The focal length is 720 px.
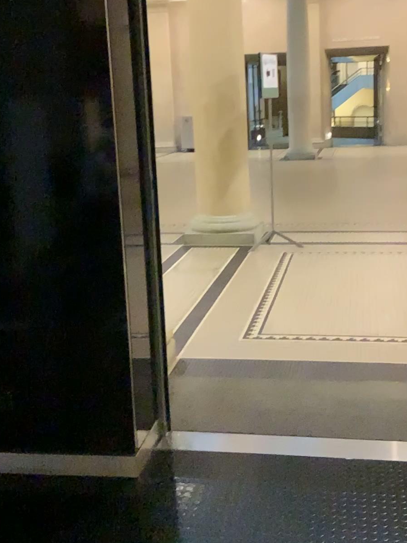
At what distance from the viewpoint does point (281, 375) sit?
3723 millimetres

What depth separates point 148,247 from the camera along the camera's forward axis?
2872 mm

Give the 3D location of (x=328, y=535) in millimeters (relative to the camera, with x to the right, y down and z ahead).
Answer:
(412, 863, 2431)

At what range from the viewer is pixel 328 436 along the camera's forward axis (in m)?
3.04

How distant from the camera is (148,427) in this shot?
3069 millimetres

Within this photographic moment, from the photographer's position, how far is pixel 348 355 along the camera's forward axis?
3.92 meters

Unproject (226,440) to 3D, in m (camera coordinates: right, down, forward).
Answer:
(0.10, 0.70, 3.06)

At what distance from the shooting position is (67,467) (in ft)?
9.51

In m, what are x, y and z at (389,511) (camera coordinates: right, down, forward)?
(0.64, 0.82, 2.52)

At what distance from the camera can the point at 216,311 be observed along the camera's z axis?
477cm

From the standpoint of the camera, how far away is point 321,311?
464cm

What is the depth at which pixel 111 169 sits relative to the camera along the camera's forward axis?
8.55ft
